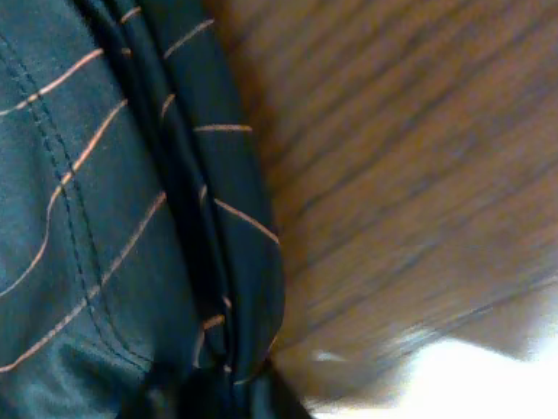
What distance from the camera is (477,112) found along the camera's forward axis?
0.236 ft

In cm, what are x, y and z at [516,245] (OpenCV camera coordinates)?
(3.6, 0.6, 7.7)

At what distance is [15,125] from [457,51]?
77 mm

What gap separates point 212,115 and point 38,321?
62 millimetres

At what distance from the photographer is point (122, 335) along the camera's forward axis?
3.60 inches

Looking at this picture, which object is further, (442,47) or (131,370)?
(131,370)

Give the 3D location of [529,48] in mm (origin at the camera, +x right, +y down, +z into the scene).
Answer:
(33, -21, 68)

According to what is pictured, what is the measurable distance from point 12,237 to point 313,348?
6.7 centimetres

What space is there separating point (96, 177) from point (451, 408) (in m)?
0.08

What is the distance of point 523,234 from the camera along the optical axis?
0.08 meters

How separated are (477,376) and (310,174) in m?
0.04

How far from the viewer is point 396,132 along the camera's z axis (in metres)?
0.07

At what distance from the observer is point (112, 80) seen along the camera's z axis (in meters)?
0.08

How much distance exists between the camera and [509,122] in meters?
0.07

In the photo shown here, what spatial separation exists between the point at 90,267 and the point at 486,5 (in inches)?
3.09

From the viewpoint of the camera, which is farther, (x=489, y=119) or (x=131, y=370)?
(x=131, y=370)

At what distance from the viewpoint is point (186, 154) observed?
0.260 feet

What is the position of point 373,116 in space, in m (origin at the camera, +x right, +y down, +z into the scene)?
(0.014, -0.014, 0.075)

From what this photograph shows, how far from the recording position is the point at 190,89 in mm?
77

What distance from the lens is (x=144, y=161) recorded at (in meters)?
0.08
